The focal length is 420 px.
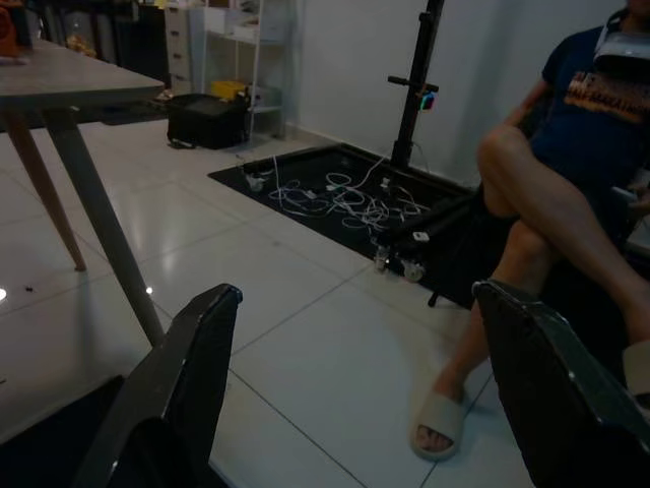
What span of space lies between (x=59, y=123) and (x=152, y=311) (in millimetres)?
409

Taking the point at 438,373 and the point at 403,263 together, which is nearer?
the point at 438,373

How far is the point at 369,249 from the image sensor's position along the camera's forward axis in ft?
5.265

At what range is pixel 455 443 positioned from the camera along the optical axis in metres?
0.886

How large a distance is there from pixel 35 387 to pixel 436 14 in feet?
6.257

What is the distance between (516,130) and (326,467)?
2.638 ft

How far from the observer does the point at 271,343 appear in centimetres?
112.7

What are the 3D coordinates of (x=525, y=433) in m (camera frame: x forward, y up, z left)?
(0.087, -0.040, -0.041)

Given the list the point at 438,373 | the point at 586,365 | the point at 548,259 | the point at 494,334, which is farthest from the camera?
the point at 438,373

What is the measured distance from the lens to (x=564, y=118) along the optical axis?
1101mm

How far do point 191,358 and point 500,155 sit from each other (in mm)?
902

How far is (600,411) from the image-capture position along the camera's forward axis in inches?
2.58

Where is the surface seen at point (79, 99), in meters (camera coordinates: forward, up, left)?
(0.601, 0.205, 0.363)

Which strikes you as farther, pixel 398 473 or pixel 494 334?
pixel 398 473

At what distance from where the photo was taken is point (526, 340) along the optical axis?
8.4 cm

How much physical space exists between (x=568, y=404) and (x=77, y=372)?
3.770ft

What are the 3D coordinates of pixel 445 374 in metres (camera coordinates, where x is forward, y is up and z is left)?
(0.974, -0.314, -0.271)

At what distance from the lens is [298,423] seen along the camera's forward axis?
0.927m

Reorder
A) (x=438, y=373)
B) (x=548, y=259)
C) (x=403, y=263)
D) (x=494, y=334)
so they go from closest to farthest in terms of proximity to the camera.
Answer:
1. (x=494, y=334)
2. (x=548, y=259)
3. (x=438, y=373)
4. (x=403, y=263)

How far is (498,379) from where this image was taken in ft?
0.332

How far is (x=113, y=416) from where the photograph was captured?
6.4 centimetres

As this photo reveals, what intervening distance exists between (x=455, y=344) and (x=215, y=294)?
1.214 m

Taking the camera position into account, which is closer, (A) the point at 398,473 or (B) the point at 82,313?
(A) the point at 398,473
